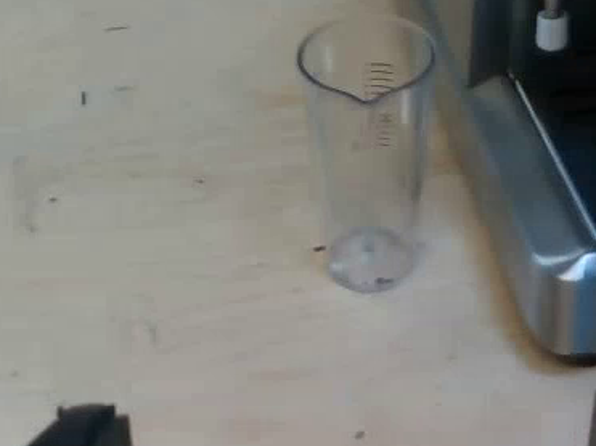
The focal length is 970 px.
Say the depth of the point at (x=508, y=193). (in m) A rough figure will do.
Looks like 0.40 m.

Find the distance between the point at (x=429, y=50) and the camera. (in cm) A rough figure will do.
About 37 cm.

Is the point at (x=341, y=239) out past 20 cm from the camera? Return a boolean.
true

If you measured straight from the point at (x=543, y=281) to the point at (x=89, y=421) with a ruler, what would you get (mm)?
It comes to 286 mm.

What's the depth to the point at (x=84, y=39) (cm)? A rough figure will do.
About 60 cm from the camera.

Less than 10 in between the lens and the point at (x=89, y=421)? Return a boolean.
true

